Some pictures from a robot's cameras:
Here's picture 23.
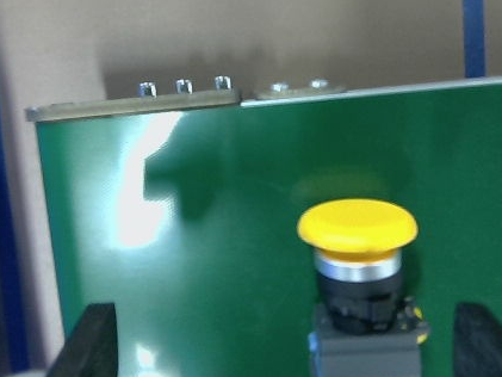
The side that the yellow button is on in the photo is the right.
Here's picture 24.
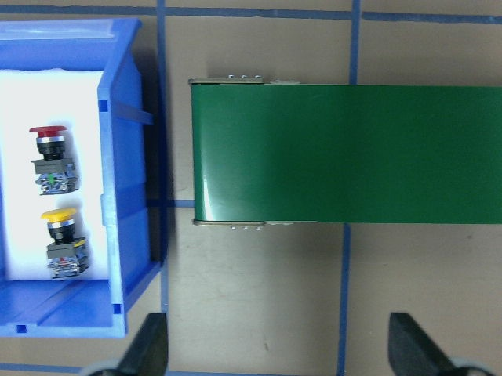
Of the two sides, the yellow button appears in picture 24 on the left.
